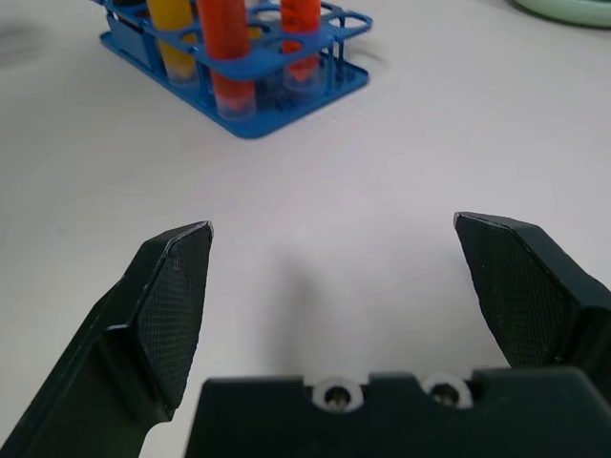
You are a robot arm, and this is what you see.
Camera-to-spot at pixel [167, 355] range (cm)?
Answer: 7.0 centimetres.
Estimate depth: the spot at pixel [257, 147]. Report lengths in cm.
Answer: 23.7 centimetres.
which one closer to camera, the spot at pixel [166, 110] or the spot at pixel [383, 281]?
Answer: The spot at pixel [383, 281].
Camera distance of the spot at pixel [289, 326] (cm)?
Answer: 14.9 centimetres.
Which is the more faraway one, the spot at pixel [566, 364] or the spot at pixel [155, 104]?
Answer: The spot at pixel [155, 104].
